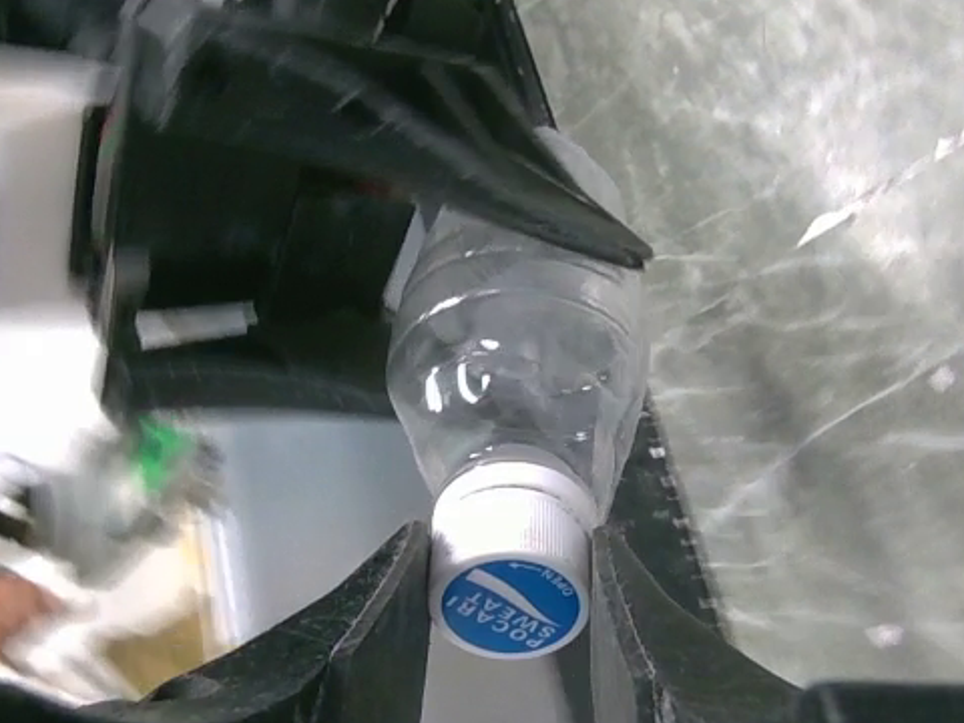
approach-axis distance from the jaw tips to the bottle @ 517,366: 4.4cm
